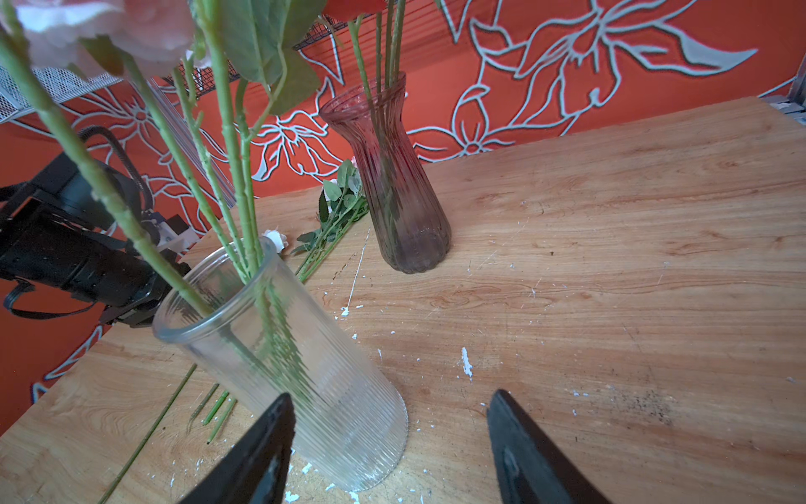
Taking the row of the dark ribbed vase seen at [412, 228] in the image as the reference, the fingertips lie below it.
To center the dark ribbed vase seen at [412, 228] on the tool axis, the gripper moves 2.8 centimetres to the right and 5.6 centimetres down.
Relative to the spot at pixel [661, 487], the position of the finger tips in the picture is higher.
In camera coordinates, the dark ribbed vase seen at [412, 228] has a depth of 35.4 centimetres.
